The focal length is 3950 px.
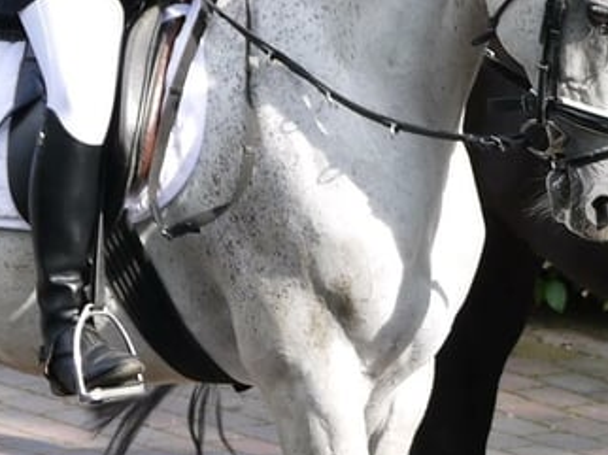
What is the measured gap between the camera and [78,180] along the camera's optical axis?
7.51 metres

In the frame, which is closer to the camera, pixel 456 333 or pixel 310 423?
pixel 310 423

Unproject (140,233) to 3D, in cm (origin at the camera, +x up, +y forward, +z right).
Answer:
(-1, 762, -32)

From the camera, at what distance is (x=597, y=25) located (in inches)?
261

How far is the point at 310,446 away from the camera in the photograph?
7.16m

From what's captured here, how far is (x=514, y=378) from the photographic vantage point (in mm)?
14610

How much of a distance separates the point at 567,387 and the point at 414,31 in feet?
23.7

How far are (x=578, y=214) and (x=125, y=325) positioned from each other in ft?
4.17

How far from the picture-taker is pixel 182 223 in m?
7.45

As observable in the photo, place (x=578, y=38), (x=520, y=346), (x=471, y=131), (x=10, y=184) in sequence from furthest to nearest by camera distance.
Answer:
(x=520, y=346) → (x=471, y=131) → (x=10, y=184) → (x=578, y=38)

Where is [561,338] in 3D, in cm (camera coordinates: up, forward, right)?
(-43, 1522, 99)

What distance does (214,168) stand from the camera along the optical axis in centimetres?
745

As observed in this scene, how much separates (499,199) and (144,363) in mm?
2304

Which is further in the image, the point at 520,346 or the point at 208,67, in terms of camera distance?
the point at 520,346

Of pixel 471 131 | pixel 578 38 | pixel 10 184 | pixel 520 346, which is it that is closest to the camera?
pixel 578 38

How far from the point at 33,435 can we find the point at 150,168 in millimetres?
5768

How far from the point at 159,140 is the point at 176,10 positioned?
32cm

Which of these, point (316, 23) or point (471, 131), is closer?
point (316, 23)

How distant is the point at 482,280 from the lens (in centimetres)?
1032

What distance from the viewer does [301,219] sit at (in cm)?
722

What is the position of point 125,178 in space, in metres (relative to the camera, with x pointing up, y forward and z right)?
(0.09, 7.63, -0.35)

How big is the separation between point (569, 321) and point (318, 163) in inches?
320

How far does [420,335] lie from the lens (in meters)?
7.23
